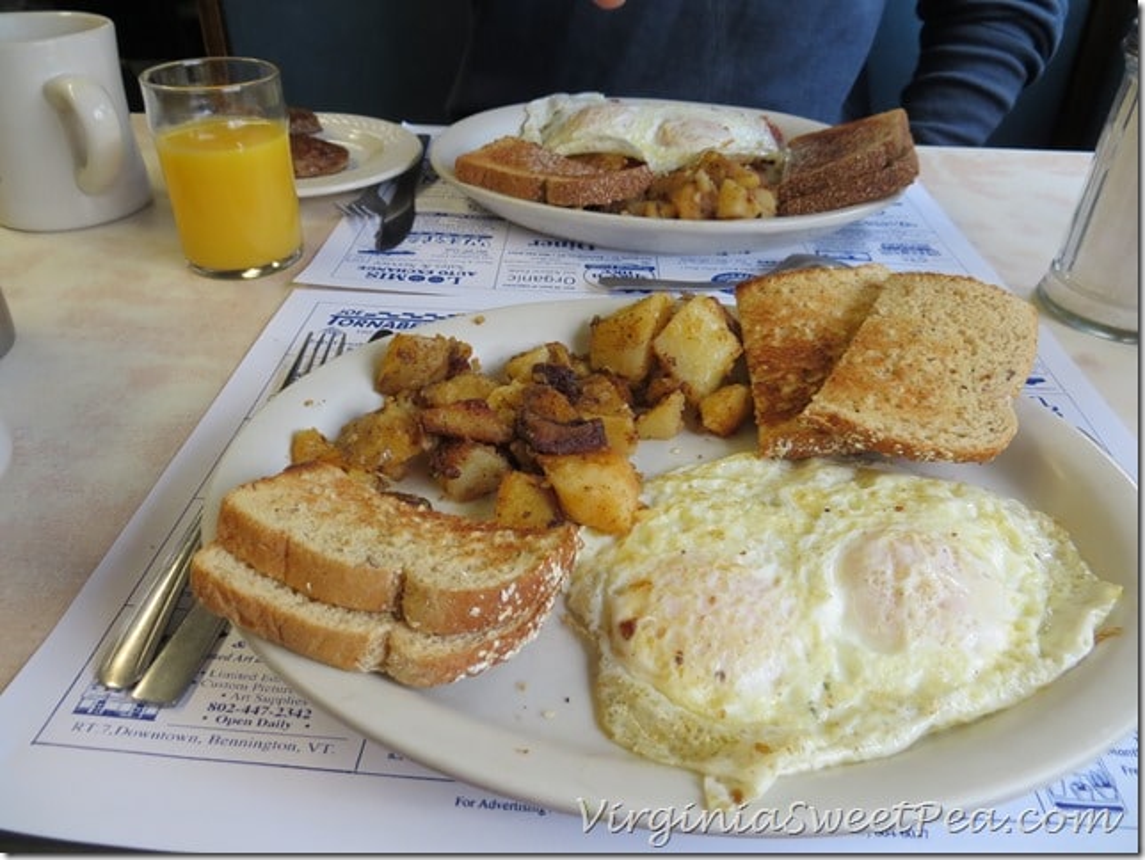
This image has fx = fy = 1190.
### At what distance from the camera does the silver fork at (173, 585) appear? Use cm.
38.5 cm

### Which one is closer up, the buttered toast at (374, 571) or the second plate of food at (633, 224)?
The buttered toast

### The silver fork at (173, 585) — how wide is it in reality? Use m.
0.024 m

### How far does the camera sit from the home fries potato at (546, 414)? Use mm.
440 mm

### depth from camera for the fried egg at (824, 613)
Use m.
0.367 m

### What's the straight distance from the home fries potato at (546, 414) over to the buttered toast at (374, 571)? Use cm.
11.0 cm

